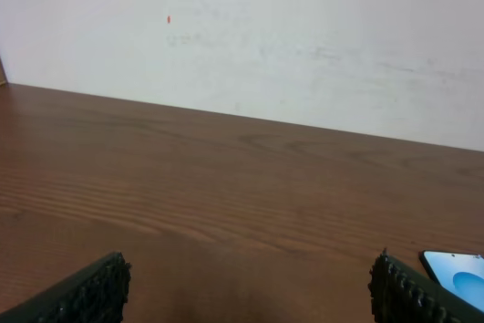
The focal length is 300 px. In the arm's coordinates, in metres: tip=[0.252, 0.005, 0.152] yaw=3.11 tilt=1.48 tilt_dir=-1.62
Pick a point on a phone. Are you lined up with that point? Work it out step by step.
Phone: at (462, 272)
Spot straight below the gripper: below the image
Error right in the image ≈ 0.246 m
Error up in the image ≈ 0.143 m
Image right, in the arm's axes = (cos(yaw), sin(yaw)) = (cos(3.11), sin(3.11)) = (-1.000, 0.032)
Image up, in the arm's axes = (-sin(yaw), cos(yaw)) = (-0.032, -1.000)
Move = error right × image right + error up × image up = 0.246 × (-1.000, 0.032) + 0.143 × (-0.032, -1.000) = (-0.251, -0.135) m
New position = tip + move = (0.252, 0.005) + (-0.251, -0.135) = (0.001, -0.130) m
Distance to move = √((-0.251)² + (-0.135)²) = 0.285 m
Lined up (within 0.02 m)? 0.285 ≥ 0.02, so no
